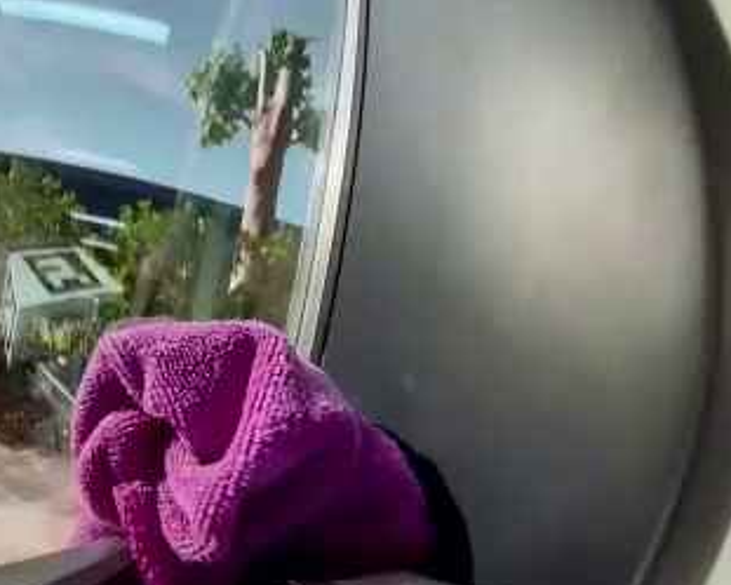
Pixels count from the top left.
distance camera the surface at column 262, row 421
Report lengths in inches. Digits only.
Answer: 2.9
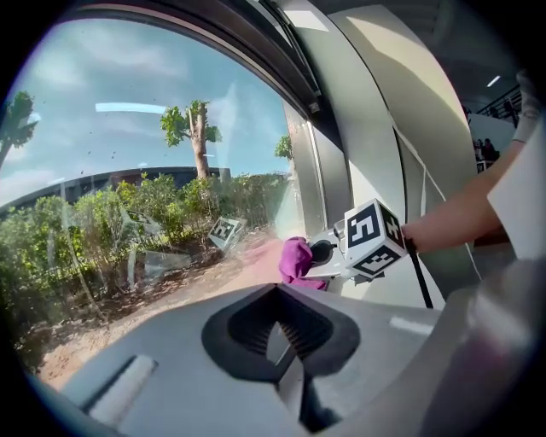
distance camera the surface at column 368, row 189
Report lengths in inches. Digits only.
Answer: 19.6
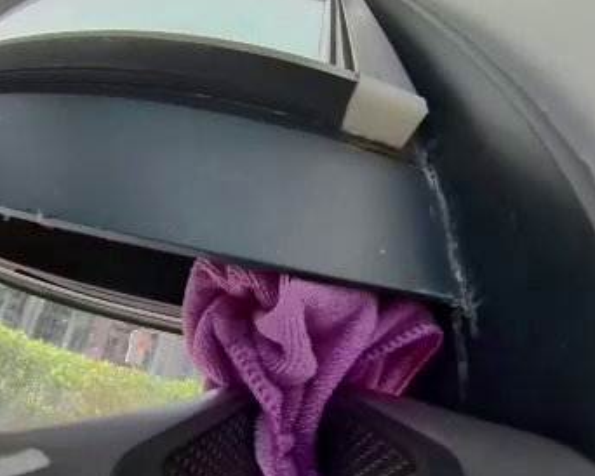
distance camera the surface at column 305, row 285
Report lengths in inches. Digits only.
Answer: 3.6
